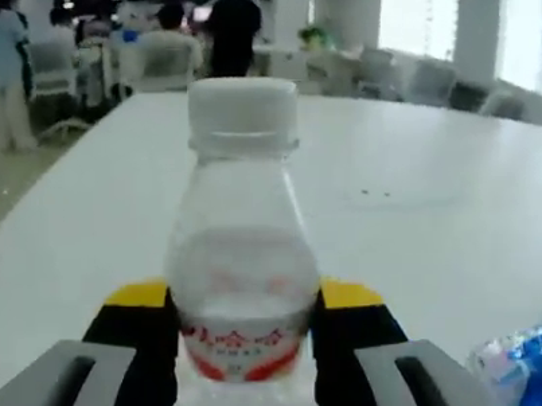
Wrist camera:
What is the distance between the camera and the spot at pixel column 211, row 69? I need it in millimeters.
2287mm.

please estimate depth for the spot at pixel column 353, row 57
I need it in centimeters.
267.9cm.

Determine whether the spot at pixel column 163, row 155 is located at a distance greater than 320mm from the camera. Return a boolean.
True

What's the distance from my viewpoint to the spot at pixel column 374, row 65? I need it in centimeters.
252.5cm.

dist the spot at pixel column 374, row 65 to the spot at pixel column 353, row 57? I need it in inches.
11.3in.

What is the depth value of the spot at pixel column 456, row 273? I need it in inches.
9.8in.

